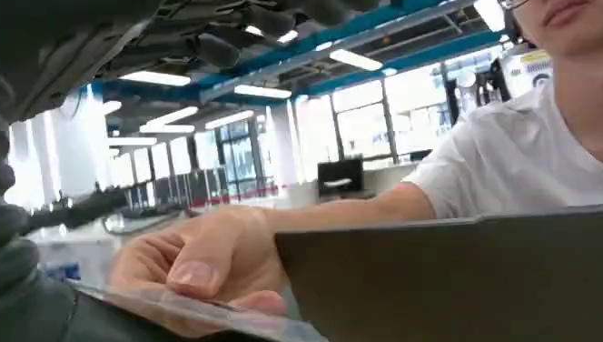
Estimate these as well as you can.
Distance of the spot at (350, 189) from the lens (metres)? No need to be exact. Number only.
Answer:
2.95
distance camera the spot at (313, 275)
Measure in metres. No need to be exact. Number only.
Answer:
0.26
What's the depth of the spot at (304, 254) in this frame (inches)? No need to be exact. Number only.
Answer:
10
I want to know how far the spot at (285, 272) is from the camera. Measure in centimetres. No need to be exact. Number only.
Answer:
27
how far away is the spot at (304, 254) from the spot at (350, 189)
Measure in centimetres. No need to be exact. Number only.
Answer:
272
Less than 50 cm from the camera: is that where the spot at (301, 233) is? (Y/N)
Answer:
Y
